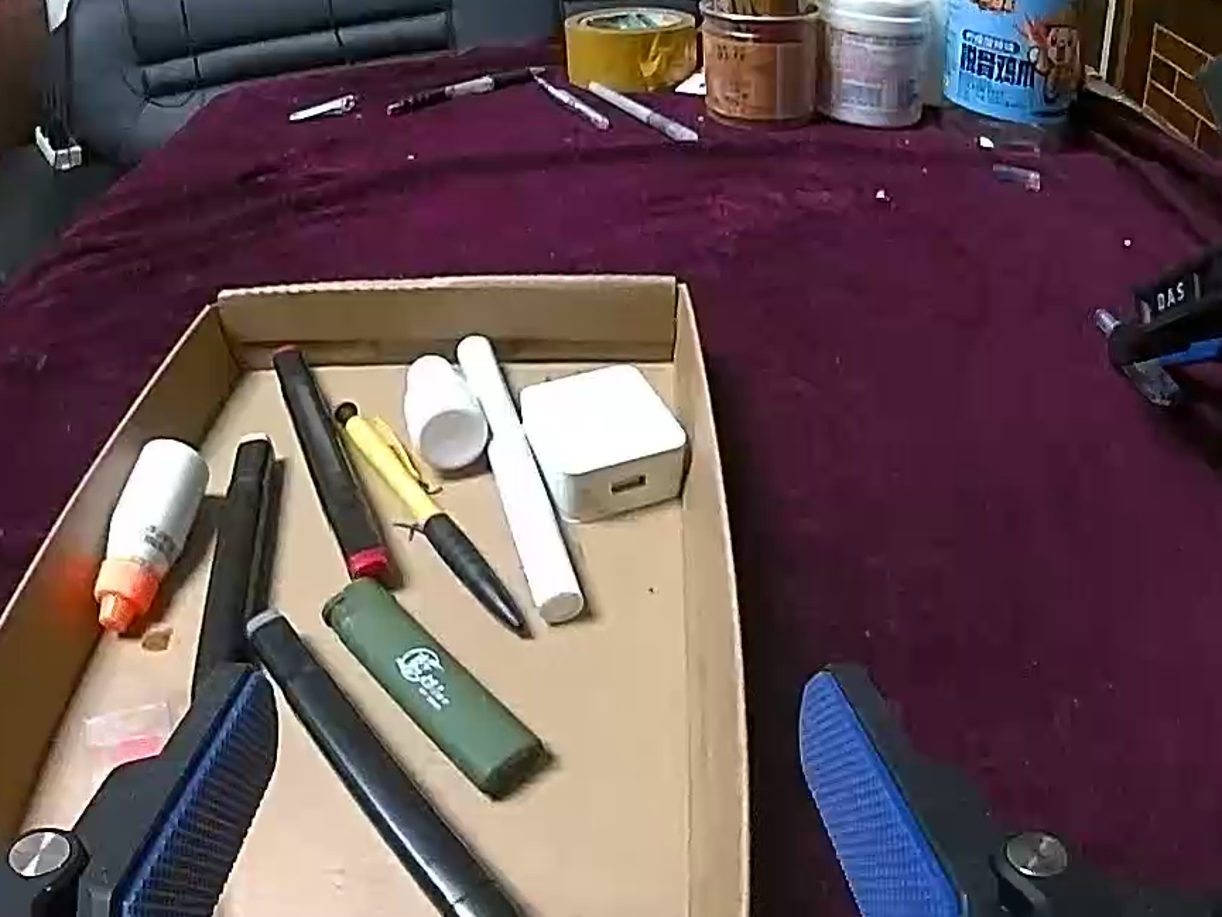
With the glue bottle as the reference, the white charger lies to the right in the picture.
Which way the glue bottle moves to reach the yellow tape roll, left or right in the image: right.
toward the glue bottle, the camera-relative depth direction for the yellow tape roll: closer
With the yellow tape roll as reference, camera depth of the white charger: closer.
